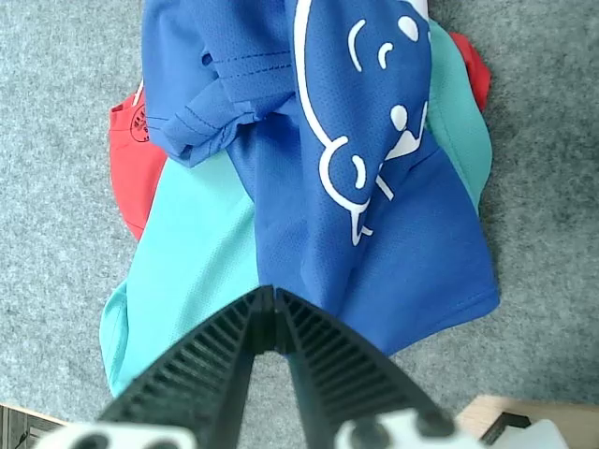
Operator: does point x=503, y=78 sit further than 110 millimetres away from the lens
True or false?
Robot: true
Operator: The blue white-printed shirt at x=394, y=261 is how far from the camera in mm? Use a full sentence.
Robot: In camera coordinates, the blue white-printed shirt at x=394, y=261 has a depth of 201 millimetres.
Operator: Quick one: depth of point x=177, y=224 in mm? Use a full sentence.
Robot: As far as I can tell, point x=177, y=224 is 255 millimetres from the camera.
Operator: Range to point x=434, y=253 in mm? Use a full sentence.
Robot: The distance from the camera to point x=434, y=253 is 206 millimetres.
Operator: When you look at this picture and think about how far things are from the camera, which would you say is nearer, point x=329, y=236 or point x=112, y=372? Use a full sentence.
Robot: Between point x=329, y=236 and point x=112, y=372, the one more in the foreground is point x=329, y=236.
